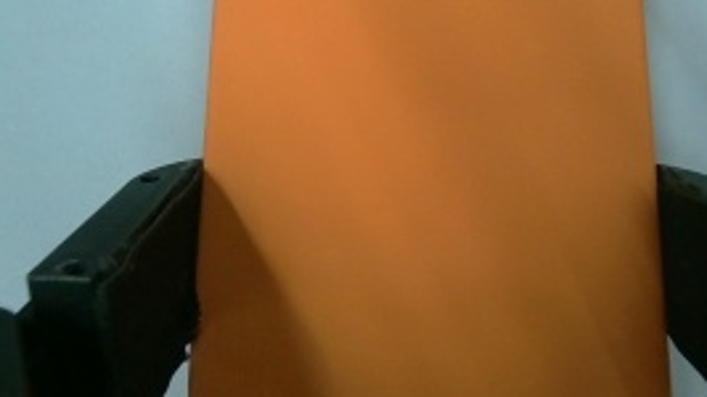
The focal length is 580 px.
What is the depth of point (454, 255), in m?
0.079
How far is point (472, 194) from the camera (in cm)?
8.1
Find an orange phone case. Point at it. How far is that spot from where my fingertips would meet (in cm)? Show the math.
Where the fingertips would meet: pixel (412, 184), depth: about 11.2 cm
Orange phone case: pixel (427, 279), depth: about 7.8 cm
Forward = object depth - fingertip depth = 7.8 - 11.2 = -3.4 cm
Right of the fingertips: about -0.1 cm
Down from the fingertips: about 1.1 cm
Distance = sqrt(forward^2 + right^2 + down^2) = sqrt((-3.4)^2 + (-0.1)^2 + 1.1^2) = 3.6 cm
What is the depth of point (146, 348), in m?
0.066
